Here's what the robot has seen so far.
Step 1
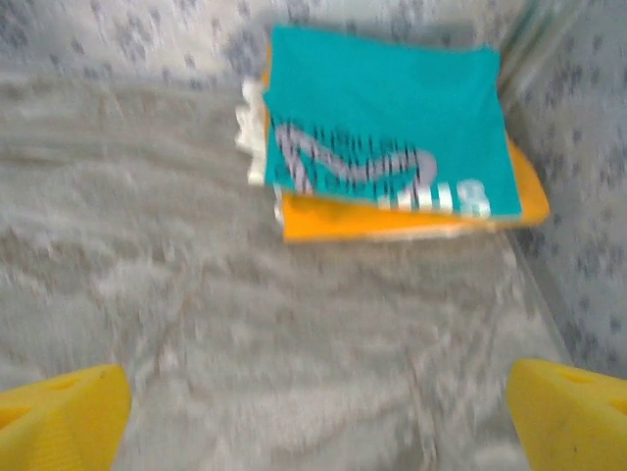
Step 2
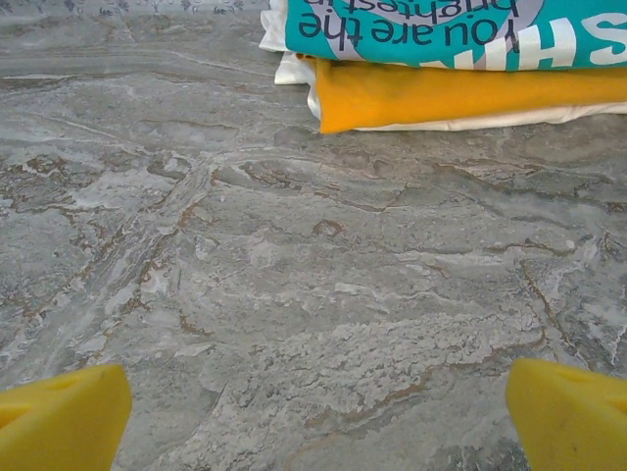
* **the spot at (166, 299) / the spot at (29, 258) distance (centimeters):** 7.6
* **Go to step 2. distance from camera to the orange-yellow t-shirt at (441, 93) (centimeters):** 22.1
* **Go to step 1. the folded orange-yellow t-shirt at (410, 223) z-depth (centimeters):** 33.5
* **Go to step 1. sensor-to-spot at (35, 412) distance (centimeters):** 6.9
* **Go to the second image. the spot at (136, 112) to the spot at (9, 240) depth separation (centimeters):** 6.8
